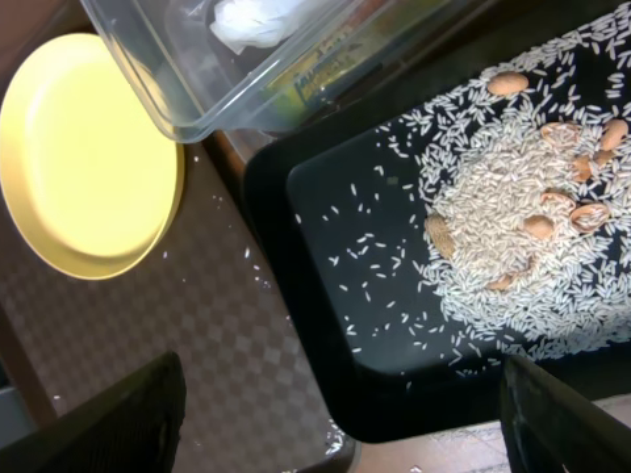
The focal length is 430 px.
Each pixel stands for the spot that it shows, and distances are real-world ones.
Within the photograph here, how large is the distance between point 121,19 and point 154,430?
21.0 centimetres

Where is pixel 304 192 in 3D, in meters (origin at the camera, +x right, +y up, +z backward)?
(-0.007, 0.029, -0.286)

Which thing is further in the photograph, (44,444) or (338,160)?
(338,160)

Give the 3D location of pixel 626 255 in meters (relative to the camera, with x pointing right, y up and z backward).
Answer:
(0.166, -0.010, -0.218)

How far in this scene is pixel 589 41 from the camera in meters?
0.21

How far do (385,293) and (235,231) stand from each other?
0.379ft

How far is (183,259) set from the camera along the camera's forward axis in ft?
1.09

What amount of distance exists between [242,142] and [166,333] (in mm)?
165

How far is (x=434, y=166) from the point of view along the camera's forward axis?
25.1cm

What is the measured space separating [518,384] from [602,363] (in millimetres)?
192

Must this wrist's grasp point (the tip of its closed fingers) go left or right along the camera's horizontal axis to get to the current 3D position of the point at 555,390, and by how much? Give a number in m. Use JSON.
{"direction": "right", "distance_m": 0.036}

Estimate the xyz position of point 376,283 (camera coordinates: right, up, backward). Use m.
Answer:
(0.040, -0.030, -0.274)

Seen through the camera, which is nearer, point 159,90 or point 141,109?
point 159,90

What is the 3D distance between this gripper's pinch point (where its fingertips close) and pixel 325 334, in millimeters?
191

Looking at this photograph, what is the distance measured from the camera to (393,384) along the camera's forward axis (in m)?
0.28

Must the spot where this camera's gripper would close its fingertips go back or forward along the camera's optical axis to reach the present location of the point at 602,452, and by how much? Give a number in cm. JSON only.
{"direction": "back", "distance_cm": 3.9}

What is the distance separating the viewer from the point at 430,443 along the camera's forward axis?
0.912 ft

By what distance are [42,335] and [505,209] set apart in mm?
408

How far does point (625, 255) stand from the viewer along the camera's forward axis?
21.8 cm

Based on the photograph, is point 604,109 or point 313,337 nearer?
point 604,109

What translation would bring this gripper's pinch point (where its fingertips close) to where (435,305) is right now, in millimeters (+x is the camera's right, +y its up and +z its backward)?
(70, -8, -166)

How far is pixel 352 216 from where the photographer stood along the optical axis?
0.28m

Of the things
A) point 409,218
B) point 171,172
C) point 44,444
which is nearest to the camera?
point 44,444

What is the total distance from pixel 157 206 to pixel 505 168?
0.812ft

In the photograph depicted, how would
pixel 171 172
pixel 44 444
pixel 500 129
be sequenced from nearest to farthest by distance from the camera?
pixel 44 444, pixel 500 129, pixel 171 172

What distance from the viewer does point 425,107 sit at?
0.816 ft

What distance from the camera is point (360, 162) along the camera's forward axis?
0.27 metres
